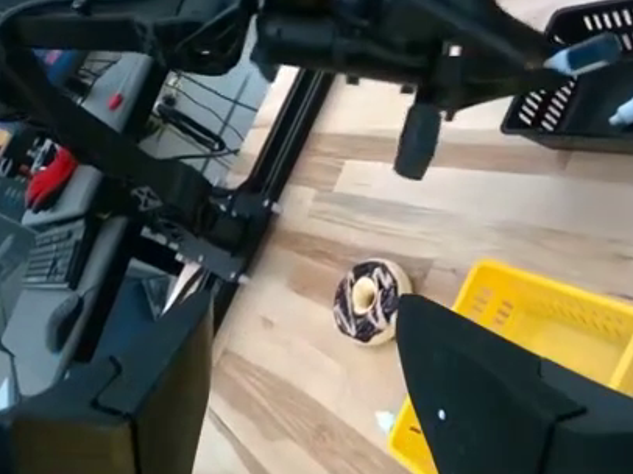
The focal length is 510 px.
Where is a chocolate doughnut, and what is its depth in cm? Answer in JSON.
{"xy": [371, 289], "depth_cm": 47.2}
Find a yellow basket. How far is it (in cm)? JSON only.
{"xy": [576, 326], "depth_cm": 34.3}
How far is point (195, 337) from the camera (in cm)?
8.5
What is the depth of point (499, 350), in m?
0.078
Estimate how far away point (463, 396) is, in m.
0.078
